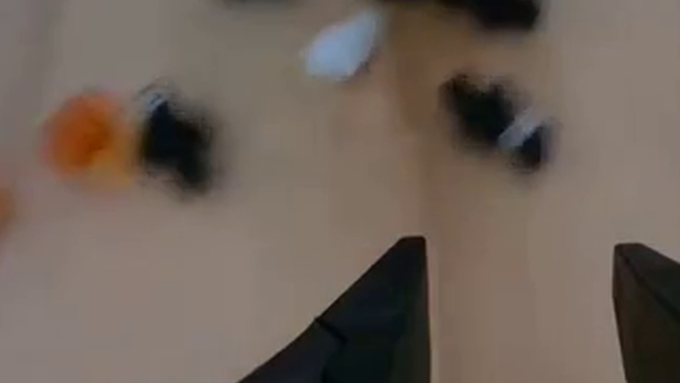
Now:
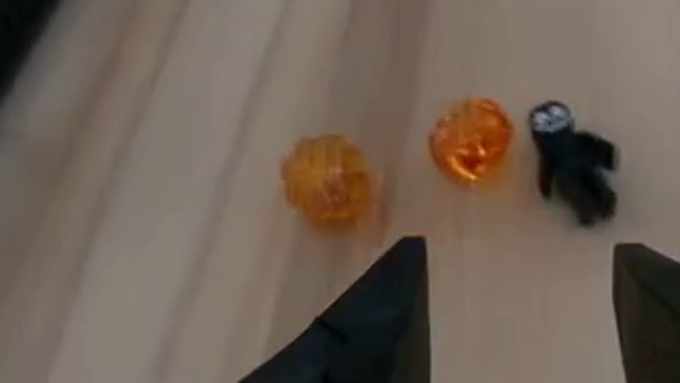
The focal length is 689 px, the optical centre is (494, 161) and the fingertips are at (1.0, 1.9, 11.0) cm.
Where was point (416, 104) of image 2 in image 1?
[33, 104]
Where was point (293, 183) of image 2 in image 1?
out of view
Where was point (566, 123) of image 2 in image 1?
[166, 99]
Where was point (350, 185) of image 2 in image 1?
out of view
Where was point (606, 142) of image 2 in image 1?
[208, 112]
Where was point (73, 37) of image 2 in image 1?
out of view
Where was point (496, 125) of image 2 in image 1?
[107, 114]
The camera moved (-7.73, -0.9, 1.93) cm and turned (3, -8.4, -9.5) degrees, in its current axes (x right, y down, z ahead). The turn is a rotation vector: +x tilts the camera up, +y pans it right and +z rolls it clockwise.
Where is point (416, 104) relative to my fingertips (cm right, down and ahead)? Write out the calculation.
In image 1: (33, 104)
Lens distortion: small
With the camera's turn undone = (33, 104) rotated by (-3, 8.4, 9.5) degrees = (180, 82)
Disparity in x = 180 - 416 = -236 px
Pixels from centre = 180 - 494 = -314 px
Depth = (focal length * move right - pixels from centre * move ahead) / disparity = (689 * (-7.73) - (-314) * 1.93) / (-236) = (-5325.97 - (-606.02)) / (-236) = -4719.95 / (-236) = 20.0 cm
Right of the camera = (x - centre x) * depth / focal length = (416 - 494) * 20.0 / 689 = -2.3 cm
Down from the camera = (y - centre y) * depth / focal length = (104 - 161) * 20.0 / 689 = -1.7 cm
Offset = (right, down, depth) - fingertips = (-2.3, -1.7, 20.0) - (1.0, 1.9, 11.0) = (-3.3, -3.6, 9.0) cm
If I closed now, would that point be between the fingertips? no
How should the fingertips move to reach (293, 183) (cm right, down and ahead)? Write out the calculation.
In image 1: out of view, so can't triangulate
Depth by eye: about 17.1 cm
Right of the camera = (x - centre x) * depth / focal length = (293 - 494) * 17.1 / 689 = -5.0 cm
Down from the camera = (y - centre y) * depth / focal length = (183 - 161) * 17.1 / 689 = 0.5 cm
Offset = (right, down, depth) - fingertips = (-5.0, 0.5, 17.1) - (1.0, 1.9, 11.0) = (-6.0, -1.4, 6.1) cm
If I closed now, would that point be between the fingertips? no
